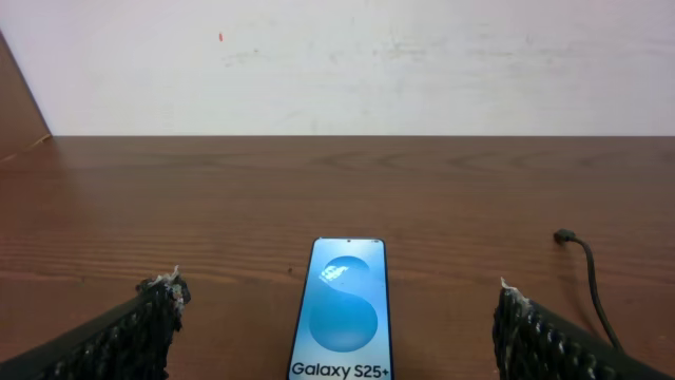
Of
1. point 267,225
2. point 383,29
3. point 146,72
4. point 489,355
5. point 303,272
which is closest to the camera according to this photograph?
point 489,355

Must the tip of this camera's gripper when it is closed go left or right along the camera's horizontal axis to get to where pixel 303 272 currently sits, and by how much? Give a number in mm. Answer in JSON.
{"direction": "left", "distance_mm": 35}

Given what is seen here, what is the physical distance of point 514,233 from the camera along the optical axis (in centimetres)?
38.2

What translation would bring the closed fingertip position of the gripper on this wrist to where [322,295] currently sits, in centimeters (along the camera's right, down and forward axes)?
(-1.5, 5.8, 20.6)

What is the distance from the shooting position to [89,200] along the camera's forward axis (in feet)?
1.500

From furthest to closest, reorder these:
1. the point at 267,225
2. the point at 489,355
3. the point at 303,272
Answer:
1. the point at 267,225
2. the point at 303,272
3. the point at 489,355

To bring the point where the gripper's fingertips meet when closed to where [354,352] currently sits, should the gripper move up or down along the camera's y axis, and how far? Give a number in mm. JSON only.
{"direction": "down", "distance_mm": 87}

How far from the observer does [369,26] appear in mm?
532

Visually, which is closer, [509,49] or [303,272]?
[303,272]

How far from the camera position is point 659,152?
1.800ft

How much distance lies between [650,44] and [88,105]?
3.105ft

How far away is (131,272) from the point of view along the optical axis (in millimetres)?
341

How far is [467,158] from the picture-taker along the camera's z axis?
0.540 meters

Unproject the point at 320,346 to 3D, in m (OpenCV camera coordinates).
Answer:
(-0.015, 0.119, 0.260)

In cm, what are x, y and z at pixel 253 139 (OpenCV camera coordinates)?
(-15.5, -9.1, 61.4)

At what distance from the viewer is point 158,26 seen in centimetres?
54.4

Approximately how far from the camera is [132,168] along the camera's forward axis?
0.532m

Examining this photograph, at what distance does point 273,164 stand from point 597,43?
0.539 metres

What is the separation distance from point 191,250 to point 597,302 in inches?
15.37

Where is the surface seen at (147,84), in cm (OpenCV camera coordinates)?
(-33.6, -18.4, 59.2)

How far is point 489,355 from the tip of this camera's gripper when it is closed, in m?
0.222

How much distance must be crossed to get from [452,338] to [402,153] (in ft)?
1.104

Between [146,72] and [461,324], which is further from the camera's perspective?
[146,72]

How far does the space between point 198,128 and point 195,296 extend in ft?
1.311

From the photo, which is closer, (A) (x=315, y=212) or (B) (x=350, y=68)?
(A) (x=315, y=212)

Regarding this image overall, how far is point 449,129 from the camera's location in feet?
1.999

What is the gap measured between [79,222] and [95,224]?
0.024 meters
